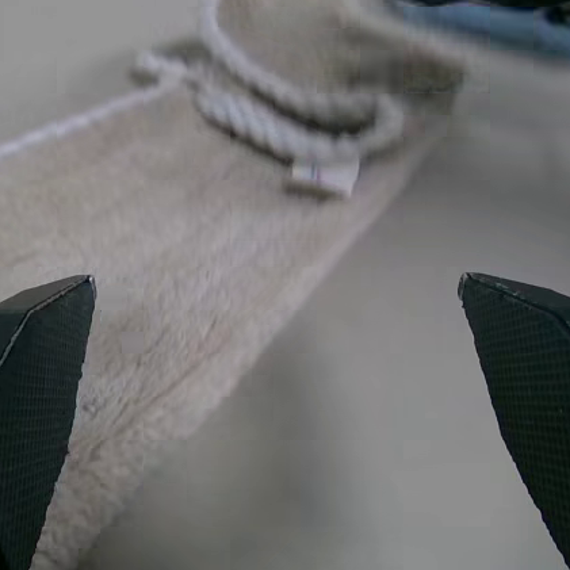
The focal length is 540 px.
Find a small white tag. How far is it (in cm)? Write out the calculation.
Pixel: (333, 178)
Endpoints: (289, 178), (356, 178)
Size in pixels = 356 − 289 = 67 px
True size ≈ 2.8 cm
Distance from the camera = focal length × true size / size in pixels = 540 × 2.8 / 67 = 22.6 cm
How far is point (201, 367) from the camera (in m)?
0.14
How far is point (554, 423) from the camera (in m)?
0.07
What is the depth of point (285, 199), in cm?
20.2
